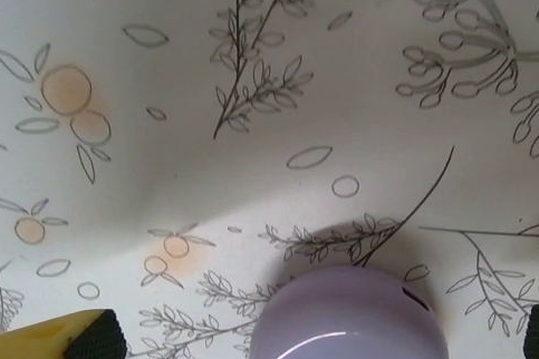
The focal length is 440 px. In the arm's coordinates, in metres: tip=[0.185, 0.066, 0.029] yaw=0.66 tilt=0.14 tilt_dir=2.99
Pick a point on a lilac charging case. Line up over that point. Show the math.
Lilac charging case: pixel (350, 351)
Going straight down, the gripper lands at: (328, 300)
Error right in the image ≈ 0.005 m
Error up in the image ≈ -0.010 m
Image right, in the arm's axes = (cos(yaw), sin(yaw)) = (cos(0.66), sin(0.66)) = (0.790, 0.613)
Image up, in the arm's axes = (-sin(yaw), cos(yaw)) = (-0.613, 0.790)
Move = error right × image right + error up × image up = 0.005 × (0.790, 0.613) + (-0.010) × (-0.613, 0.790) = (0.010, -0.005) m
New position = tip + move = (0.185, 0.066) + (0.010, -0.005) = (0.195, 0.061) m
Distance to move = √(0.010² + (-0.005)²) = 0.011 m
Lined up before moving (within 0.02 m)? 0.011 < 0.02, so yes
